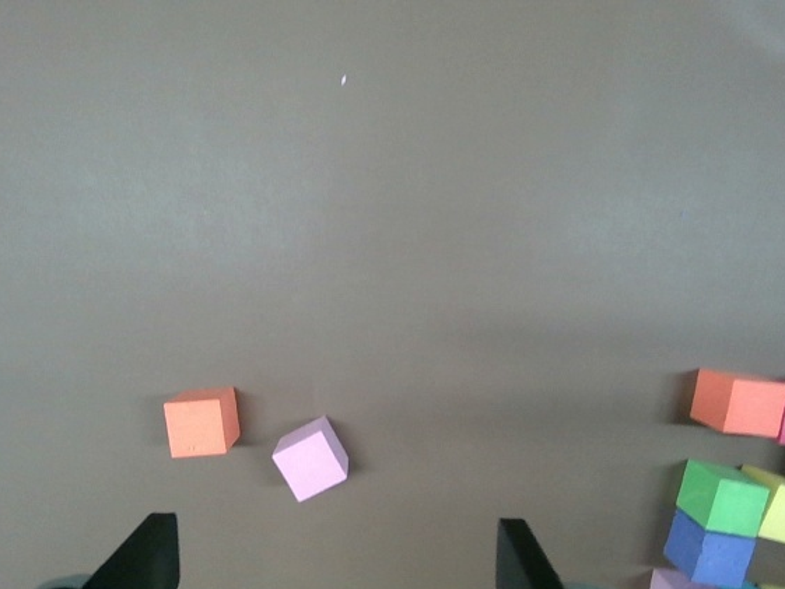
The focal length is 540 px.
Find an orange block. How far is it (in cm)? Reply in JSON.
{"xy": [202, 416], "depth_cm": 57.4}
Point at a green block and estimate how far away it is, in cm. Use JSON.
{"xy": [724, 500], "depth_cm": 59.6}
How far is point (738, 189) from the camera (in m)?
0.60
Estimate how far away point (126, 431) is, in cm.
63.7
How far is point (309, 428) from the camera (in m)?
0.61
